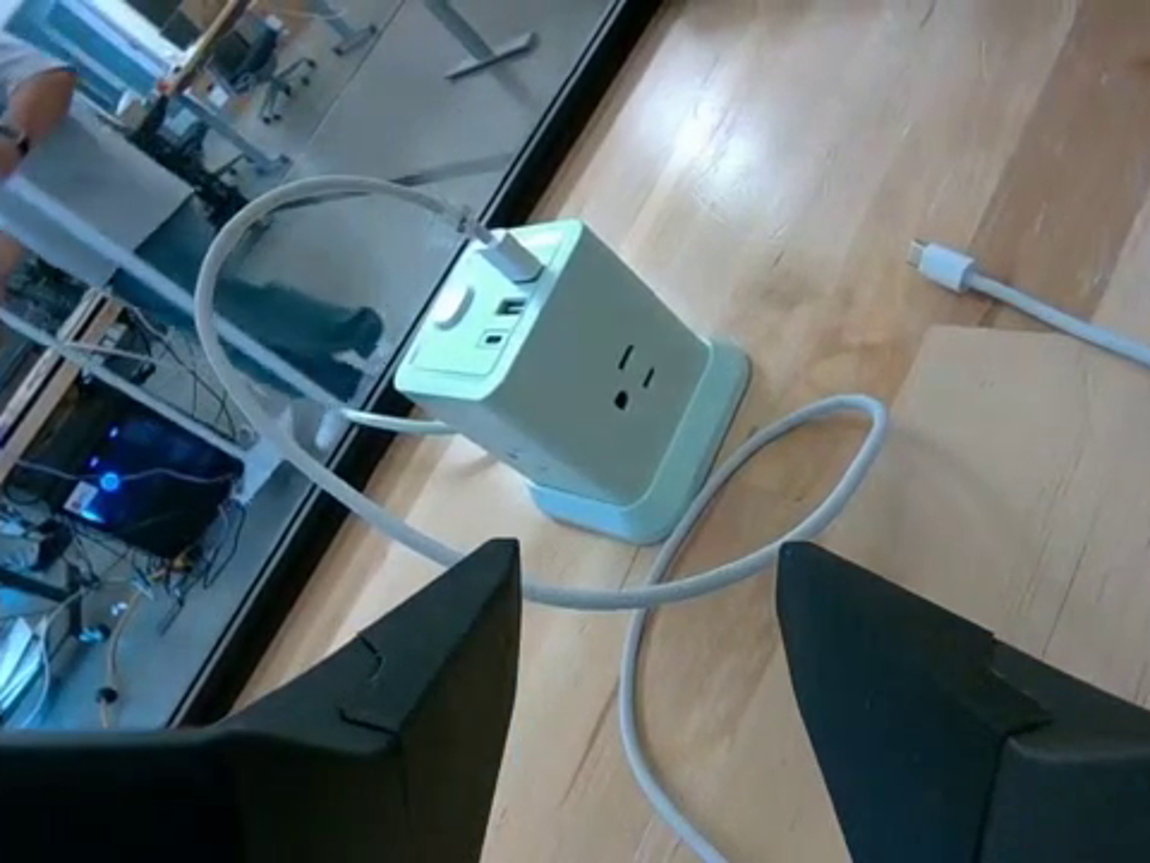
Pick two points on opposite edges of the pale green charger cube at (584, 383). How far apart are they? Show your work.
Actual size ≈ 11.3 cm
Edge pixels: (448, 272), (700, 478)
Apparent size = √((700 - 448)² + (478 - 272)²) = 325 px
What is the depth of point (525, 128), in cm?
288.0
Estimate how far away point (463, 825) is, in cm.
7.5
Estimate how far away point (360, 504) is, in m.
0.17
